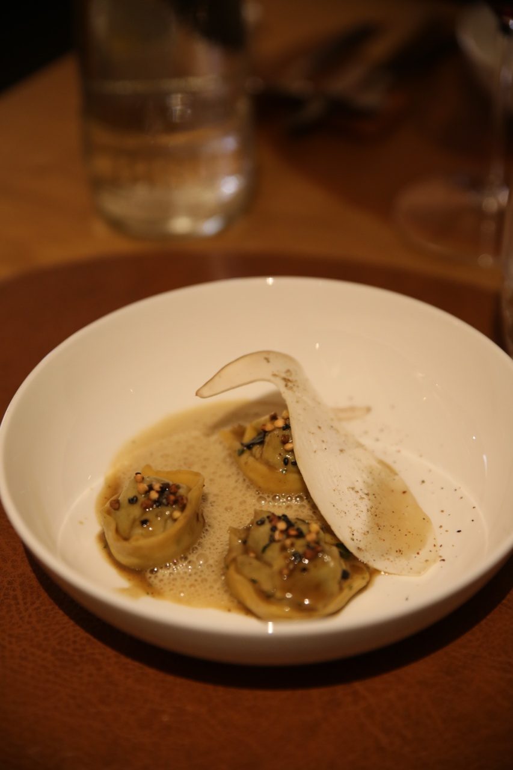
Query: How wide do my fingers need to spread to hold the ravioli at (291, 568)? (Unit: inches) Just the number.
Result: 1.8
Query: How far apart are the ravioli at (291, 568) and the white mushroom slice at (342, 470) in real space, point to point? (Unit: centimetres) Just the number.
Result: 5.9
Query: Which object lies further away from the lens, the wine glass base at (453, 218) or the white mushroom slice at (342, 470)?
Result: wine glass base
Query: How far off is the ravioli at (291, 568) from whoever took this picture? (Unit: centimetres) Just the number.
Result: 41.9
